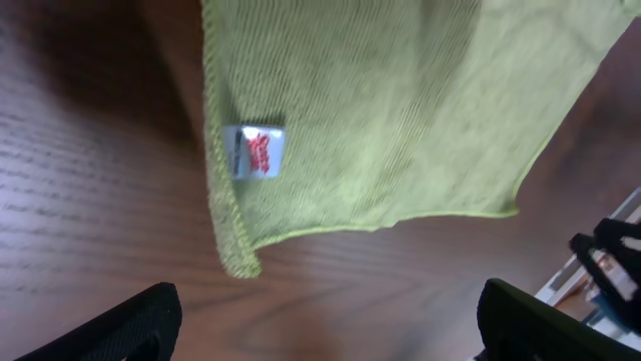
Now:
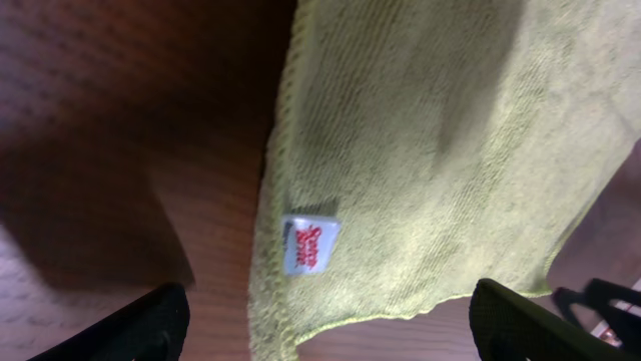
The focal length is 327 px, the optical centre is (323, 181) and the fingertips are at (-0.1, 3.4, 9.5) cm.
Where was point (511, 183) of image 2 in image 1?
[461, 102]
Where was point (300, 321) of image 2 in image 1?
[267, 226]
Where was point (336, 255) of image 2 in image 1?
[291, 165]
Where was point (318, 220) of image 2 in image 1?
[265, 129]
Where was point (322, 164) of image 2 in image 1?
[261, 80]
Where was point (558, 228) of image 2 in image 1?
[522, 150]
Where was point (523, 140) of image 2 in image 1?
[464, 58]
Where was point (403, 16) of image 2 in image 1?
out of view
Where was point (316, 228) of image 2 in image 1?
[264, 136]
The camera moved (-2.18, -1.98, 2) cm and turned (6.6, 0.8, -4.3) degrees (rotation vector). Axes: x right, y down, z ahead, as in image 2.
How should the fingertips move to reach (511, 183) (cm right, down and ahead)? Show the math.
In image 1: (461, 102)
Lens distortion: small
Without the rotation = (461, 102) rotated by (-6.6, -0.8, 4.3) degrees = (457, 151)
Parallax in x = 457 - 511 = -54 px
Pixels from centre = 457 - 323 = 134 px
Depth = (focal length · move right - pixels from centre · move ahead) / parallax = (327 · (-2.18) - 134 · 2) / (-54) = (-712.86 - 268) / (-54) = -980.86 / (-54) = 18.2 cm
Right of the camera = (x - centre x) · depth / focal length = (511 - 323) · 18.2 / 327 = 10.5 cm
Down from the camera = (y - centre y) · depth / focal length = (183 - 181) · 18.2 / 327 = 0.1 cm
Offset = (right, down, depth) - fingertips = (10.5, 0.1, 18.2) - (-0.1, 3.4, 9.5) = (10.6, -3.3, 8.7) cm
Between the fingers? no
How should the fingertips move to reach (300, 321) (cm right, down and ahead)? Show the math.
In image 1: (267, 226)
Lens distortion: small
Without the rotation = (267, 226) rotated by (-6.6, -0.8, 4.3) degrees = (256, 261)
Parallax in y = 261 - 321 = -60 px
Pixels from centre = 261 - 181 = 80 px
Depth = (focal length · move down - pixels from centre · move ahead) / parallax = (327 · (-1.98) - 80 · 2) / (-60) = (-647.46 - 160) / (-60) = -807.46 / (-60) = 13.5 cm
Right of the camera = (x - centre x) · depth / focal length = (300 - 323) · 13.5 / 327 = -0.9 cm
Down from the camera = (y - centre y) · depth / focal length = (321 - 181) · 13.5 / 327 = 5.8 cm
Offset = (right, down, depth) - fingertips = (-0.9, 5.8, 13.5) - (-0.1, 3.4, 9.5) = (-0.8, 2.4, 4.0) cm
Between the fingers? no
